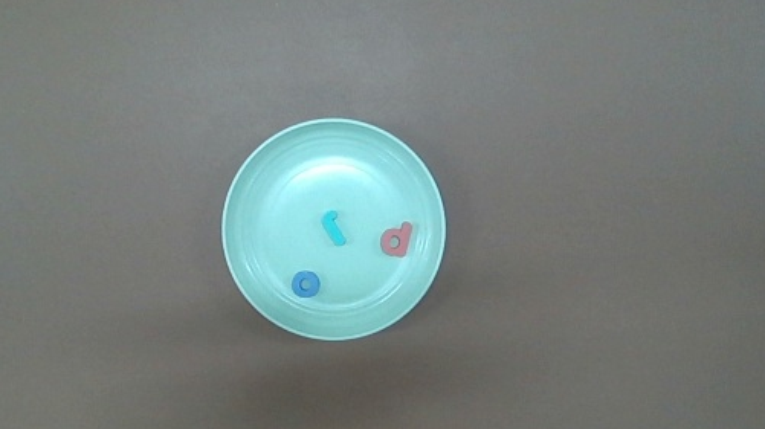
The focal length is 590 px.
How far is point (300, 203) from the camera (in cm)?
53.9
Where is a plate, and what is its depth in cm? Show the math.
Pixel: (335, 212)
Endpoints: (222, 229), (445, 229)
Size in pixels = 445 - 222 = 223 px
Physical size ≈ 19.7 cm
Distance = focal length × physical size / size in pixels = 590 × 19.7 / 223 = 52.1 cm
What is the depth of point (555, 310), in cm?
56.1
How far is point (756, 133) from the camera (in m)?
0.540
